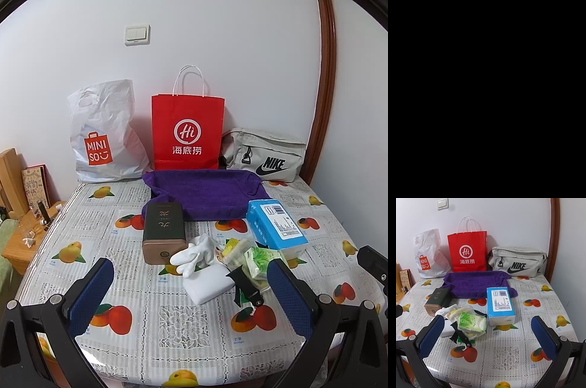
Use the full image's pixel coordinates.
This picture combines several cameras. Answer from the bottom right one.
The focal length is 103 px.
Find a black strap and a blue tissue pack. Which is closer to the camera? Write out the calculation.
Black strap: at (461, 335), depth ≈ 28.1 cm
Blue tissue pack: at (500, 305), depth ≈ 35.2 cm
Comparison: 28.1 < 35.2
Closer to the camera: black strap
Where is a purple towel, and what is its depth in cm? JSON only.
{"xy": [476, 285], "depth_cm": 55.7}
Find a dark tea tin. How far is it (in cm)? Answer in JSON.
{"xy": [437, 301], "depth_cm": 36.0}
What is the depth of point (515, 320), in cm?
36.1
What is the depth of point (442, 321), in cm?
10.3
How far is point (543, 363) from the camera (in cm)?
20.7
